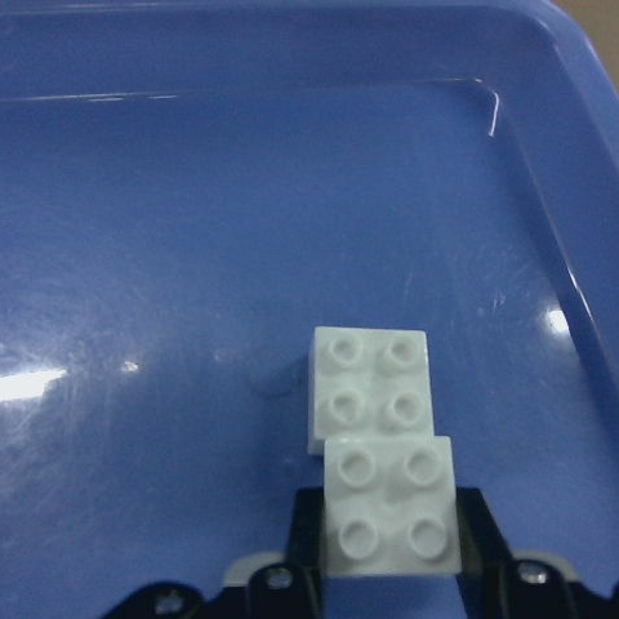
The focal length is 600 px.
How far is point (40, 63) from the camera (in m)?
0.204
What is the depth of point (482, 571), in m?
0.112
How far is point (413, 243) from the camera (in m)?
0.206
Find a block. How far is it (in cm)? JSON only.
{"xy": [388, 486], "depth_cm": 14.4}
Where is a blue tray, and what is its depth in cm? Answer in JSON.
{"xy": [174, 187], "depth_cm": 20.4}
